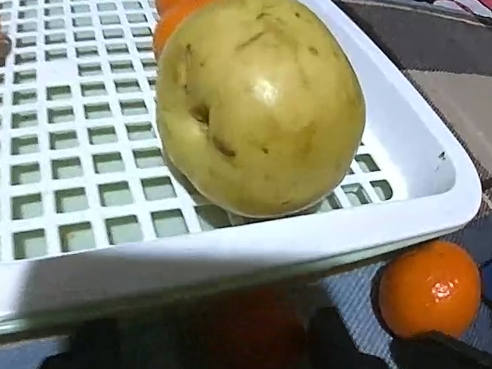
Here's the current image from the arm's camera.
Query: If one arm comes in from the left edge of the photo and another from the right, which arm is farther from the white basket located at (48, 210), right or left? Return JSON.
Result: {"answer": "right"}
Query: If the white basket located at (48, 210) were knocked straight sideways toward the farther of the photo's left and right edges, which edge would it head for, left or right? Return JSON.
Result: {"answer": "right"}
